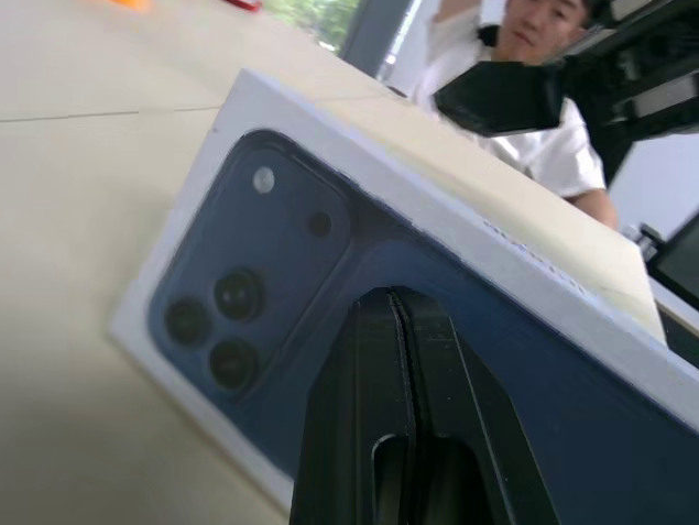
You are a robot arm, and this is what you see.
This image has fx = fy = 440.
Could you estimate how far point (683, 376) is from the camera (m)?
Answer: 0.087 meters
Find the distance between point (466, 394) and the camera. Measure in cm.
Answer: 6.3 centimeters
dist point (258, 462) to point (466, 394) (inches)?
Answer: 3.3 inches
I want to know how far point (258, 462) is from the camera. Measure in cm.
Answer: 12.4 centimeters
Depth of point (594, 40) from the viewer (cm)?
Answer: 16.1 centimeters
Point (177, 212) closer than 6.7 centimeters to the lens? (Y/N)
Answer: N
